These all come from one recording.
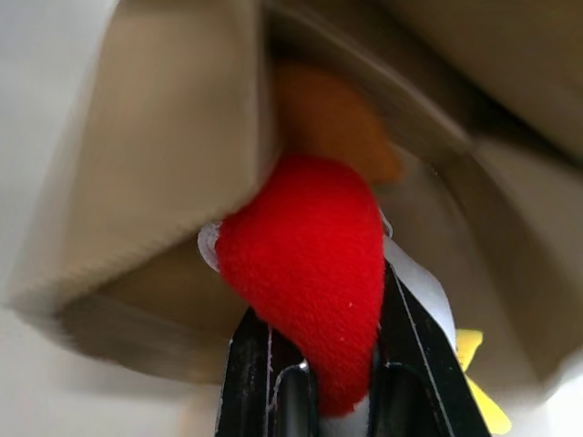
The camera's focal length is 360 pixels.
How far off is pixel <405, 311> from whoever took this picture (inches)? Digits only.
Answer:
2.6
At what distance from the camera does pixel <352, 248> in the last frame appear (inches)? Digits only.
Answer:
2.4
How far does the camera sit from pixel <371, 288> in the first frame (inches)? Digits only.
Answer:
2.4
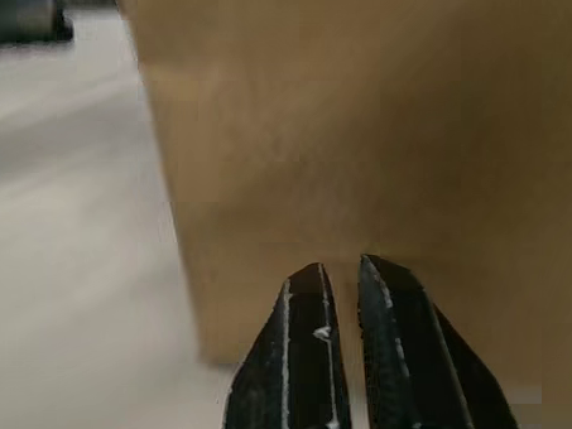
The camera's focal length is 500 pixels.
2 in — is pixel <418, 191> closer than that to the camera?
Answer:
Nope
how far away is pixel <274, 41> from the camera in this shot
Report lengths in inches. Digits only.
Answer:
3.4
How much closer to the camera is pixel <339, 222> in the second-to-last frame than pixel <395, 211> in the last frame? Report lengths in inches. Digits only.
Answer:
1.2
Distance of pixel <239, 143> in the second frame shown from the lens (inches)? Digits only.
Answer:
3.9
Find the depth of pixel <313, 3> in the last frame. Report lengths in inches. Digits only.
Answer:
3.3
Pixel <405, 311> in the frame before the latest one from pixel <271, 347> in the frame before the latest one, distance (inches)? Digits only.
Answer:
1.0
